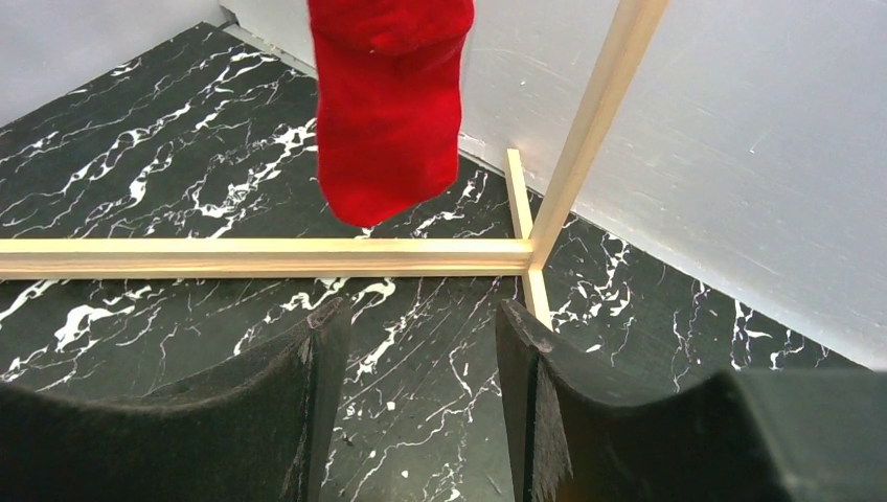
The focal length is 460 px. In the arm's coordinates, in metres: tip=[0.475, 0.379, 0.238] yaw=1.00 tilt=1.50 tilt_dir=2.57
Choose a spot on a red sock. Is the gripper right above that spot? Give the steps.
Red sock: at (367, 161)
Where the gripper would land: (416, 456)
Gap right in the picture ≈ -0.024 m
Gap up in the picture ≈ 0.073 m
Picture right, in the arm's axes = (cos(yaw), sin(yaw)) = (cos(1.00), sin(1.00)) = (0.540, 0.841)
Picture up, in the arm's axes = (-sin(yaw), cos(yaw)) = (-0.841, 0.540)
Move = gap right × picture right + gap up × picture up = -0.024 × (0.540, 0.841) + 0.073 × (-0.841, 0.540) = (-0.074, 0.019) m
New position = tip + move = (0.475, 0.379) + (-0.074, 0.019) = (0.401, 0.398) m
Length of the move = √((-0.074)² + 0.019²) = 0.076 m
Lined up (within 0.02 m)? 0.076 ≥ 0.02, so no
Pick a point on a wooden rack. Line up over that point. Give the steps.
Wooden rack: at (35, 258)
Where the gripper would land: (416, 456)
Gap right in the picture ≈ -0.309 m
Gap up in the picture ≈ 0.137 m
Picture right, in the arm's axes = (cos(yaw), sin(yaw)) = (cos(1.00), sin(1.00)) = (0.540, 0.841)
Picture up, in the arm's axes = (-sin(yaw), cos(yaw)) = (-0.841, 0.540)
Move = gap right × picture right + gap up × picture up = -0.309 × (0.540, 0.841) + 0.137 × (-0.841, 0.540) = (-0.282, -0.186) m
New position = tip + move = (0.475, 0.379) + (-0.282, -0.186) = (0.193, 0.193) m
Length of the move = √((-0.282)² + (-0.186)²) = 0.338 m
Lined up already (within 0.02 m)? 0.338 ≥ 0.02, so no
